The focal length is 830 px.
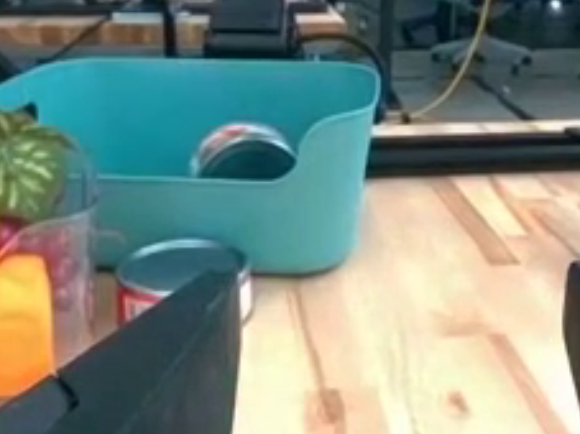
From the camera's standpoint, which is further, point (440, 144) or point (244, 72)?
point (440, 144)

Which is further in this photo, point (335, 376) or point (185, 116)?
point (185, 116)

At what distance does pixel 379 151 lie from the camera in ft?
2.63

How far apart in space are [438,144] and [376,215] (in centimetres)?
17.2

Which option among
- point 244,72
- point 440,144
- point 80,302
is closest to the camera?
point 80,302

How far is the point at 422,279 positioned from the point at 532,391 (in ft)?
0.47

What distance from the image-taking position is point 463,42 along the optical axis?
15.295ft

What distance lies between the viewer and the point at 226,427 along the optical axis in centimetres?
9.9

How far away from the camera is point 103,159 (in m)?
0.72

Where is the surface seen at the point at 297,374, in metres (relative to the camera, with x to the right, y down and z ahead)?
(0.005, 0.086, 0.468)

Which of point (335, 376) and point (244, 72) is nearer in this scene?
point (335, 376)

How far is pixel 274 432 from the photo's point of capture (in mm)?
418

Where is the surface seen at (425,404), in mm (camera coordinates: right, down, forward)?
(71, 98, 439)

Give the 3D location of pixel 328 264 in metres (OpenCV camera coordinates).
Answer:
(0.028, 0.032, 0.586)

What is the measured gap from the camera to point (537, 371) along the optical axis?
1.527 ft

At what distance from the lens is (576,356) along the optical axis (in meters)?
0.10

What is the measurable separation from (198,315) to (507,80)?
16.979ft

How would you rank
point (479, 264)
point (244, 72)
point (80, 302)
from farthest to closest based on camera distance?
point (244, 72) > point (479, 264) > point (80, 302)

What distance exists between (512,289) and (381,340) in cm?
11.7

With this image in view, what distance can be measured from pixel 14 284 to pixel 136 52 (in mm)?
1329

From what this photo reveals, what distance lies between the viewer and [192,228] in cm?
57.4

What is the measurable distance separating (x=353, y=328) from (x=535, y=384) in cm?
11.6

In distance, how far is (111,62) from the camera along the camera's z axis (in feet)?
2.32
